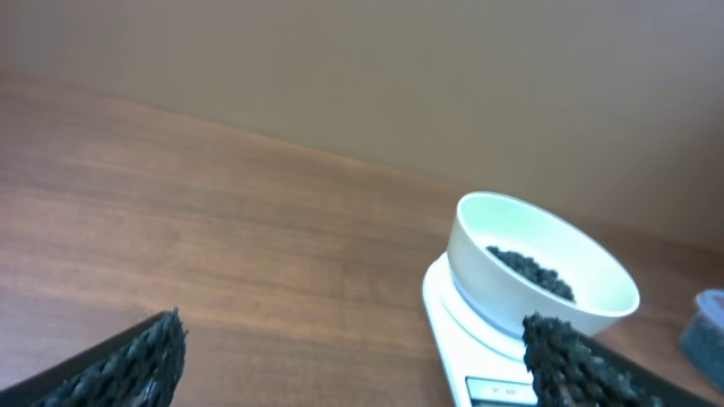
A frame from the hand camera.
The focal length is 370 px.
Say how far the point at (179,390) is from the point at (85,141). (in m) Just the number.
0.339
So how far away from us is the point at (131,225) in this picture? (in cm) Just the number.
33.4
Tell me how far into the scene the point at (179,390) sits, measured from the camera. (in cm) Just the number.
22.9
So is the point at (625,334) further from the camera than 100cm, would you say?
no
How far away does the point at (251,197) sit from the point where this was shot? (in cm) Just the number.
43.4
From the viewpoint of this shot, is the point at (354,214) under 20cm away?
no
